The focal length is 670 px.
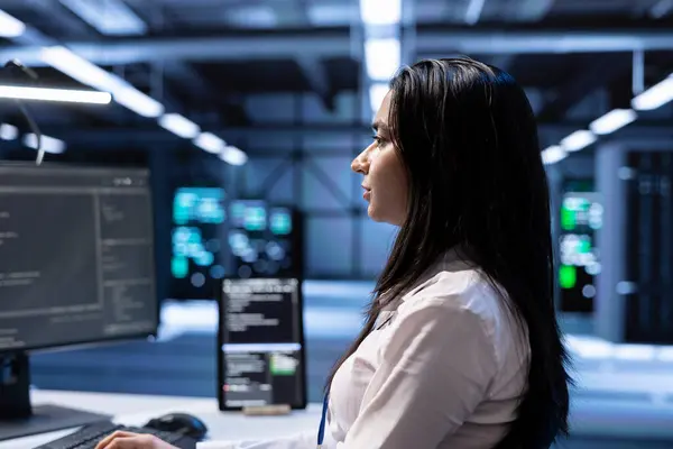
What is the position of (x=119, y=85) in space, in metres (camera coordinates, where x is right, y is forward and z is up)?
(-2.05, 6.31, 1.31)

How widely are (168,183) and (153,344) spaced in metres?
4.32

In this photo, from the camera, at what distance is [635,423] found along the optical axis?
5.21 m

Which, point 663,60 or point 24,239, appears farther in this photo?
point 663,60

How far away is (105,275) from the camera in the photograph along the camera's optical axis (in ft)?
5.93

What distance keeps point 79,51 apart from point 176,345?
4.05m

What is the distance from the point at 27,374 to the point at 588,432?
429cm

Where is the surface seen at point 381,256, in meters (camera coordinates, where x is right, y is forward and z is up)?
(1.12, 16.50, -0.79)

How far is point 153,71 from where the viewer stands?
9.92m

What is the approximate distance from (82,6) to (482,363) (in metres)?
7.51

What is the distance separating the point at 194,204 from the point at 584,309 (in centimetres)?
722

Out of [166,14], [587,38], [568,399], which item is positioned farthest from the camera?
[166,14]

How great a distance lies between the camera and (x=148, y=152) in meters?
12.2

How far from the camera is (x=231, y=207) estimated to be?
43.1ft

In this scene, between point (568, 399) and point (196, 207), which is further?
point (196, 207)

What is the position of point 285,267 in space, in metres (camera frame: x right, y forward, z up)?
(-1.06, 13.81, -0.89)

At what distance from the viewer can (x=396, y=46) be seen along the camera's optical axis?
5.02m

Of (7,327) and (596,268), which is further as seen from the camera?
(596,268)

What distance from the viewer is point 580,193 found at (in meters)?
11.2

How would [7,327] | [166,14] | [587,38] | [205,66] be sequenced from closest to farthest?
[7,327]
[587,38]
[166,14]
[205,66]

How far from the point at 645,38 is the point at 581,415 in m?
3.11

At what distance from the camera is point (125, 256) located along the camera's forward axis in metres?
1.84

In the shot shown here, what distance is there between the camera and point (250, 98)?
1534 cm
